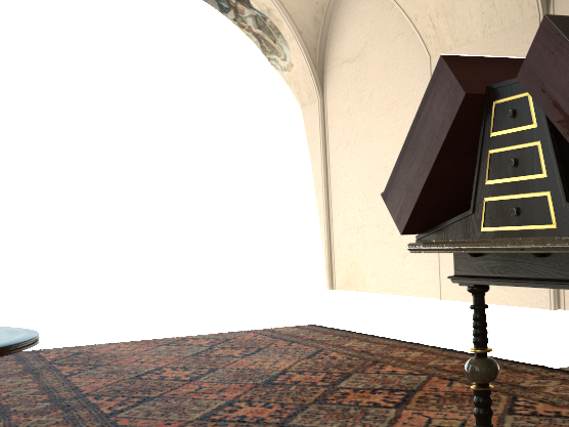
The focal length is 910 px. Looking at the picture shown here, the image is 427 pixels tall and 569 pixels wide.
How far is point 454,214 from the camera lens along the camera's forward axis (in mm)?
4172

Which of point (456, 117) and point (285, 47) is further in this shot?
point (285, 47)

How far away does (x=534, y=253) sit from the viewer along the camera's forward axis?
351 cm

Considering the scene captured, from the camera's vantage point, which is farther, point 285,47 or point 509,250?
point 285,47

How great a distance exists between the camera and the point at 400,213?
416 cm

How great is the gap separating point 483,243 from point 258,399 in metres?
3.53

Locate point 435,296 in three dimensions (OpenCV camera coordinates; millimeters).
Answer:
(2686, 1471, 15959)

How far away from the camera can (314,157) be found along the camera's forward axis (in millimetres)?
20559

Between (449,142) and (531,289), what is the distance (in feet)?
32.6

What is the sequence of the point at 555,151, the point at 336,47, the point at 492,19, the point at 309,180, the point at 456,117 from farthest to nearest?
the point at 309,180 > the point at 336,47 > the point at 492,19 > the point at 456,117 > the point at 555,151

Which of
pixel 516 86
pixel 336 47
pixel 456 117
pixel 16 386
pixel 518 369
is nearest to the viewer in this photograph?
pixel 516 86

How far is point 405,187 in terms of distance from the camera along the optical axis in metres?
4.11

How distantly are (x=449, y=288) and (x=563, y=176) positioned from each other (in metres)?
12.3

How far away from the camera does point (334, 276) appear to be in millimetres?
19982

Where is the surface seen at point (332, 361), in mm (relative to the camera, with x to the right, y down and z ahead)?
(454, 1414, 8567)

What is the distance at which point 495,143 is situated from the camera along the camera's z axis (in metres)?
3.61

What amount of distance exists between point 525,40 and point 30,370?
8.34 m

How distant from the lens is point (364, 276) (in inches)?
732

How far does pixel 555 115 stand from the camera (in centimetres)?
311

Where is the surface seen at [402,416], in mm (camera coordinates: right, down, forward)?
(779, 1335, 5878)

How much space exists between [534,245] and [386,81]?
47.2ft

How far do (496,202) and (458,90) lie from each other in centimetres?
48
